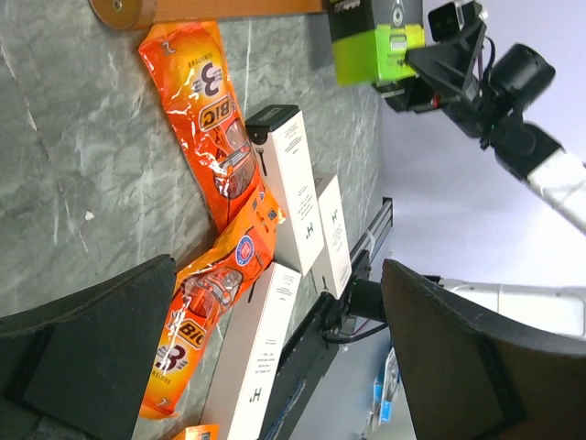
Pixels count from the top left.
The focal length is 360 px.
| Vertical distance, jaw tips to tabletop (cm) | 12.5 |
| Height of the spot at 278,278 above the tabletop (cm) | 3.4 |
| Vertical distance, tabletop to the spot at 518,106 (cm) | 21.7 |
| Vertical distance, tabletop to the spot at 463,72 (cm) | 15.6 |
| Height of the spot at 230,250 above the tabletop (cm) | 2.9 |
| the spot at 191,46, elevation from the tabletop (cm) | 1.9 |
